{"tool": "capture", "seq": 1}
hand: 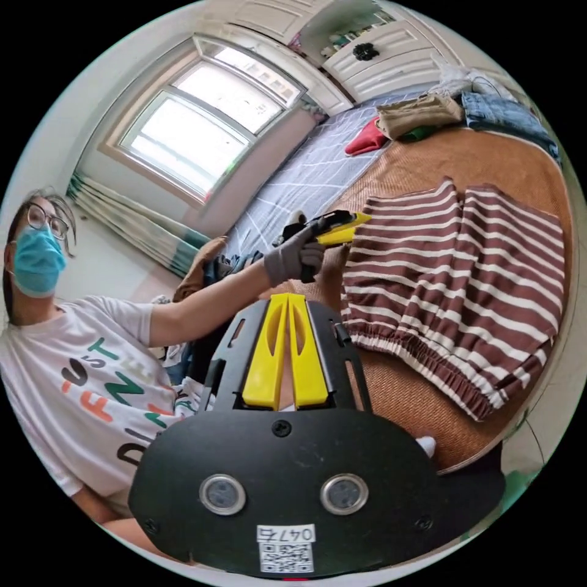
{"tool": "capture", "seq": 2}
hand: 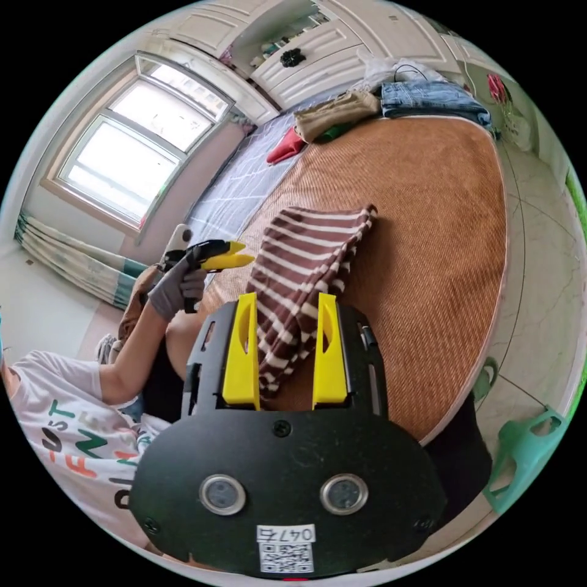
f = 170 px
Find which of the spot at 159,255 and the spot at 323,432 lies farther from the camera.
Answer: The spot at 159,255.
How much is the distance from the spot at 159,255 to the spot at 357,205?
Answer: 293.6 centimetres.
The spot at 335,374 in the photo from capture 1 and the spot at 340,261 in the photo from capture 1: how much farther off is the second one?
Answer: 39.3 centimetres.
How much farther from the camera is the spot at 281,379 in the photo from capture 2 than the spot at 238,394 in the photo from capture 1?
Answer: 25.4 centimetres.
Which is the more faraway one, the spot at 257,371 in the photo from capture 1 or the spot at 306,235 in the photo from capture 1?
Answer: The spot at 306,235 in the photo from capture 1.
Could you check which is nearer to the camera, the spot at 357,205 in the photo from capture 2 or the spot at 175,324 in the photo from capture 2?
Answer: The spot at 357,205 in the photo from capture 2.
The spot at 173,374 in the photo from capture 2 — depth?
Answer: 41.1 centimetres.
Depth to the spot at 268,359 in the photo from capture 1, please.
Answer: 7.5 centimetres.
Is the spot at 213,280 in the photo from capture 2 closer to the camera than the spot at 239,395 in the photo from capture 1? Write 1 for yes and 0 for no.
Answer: 0
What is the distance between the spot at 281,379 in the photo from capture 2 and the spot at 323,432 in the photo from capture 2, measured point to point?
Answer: 29.6 centimetres.
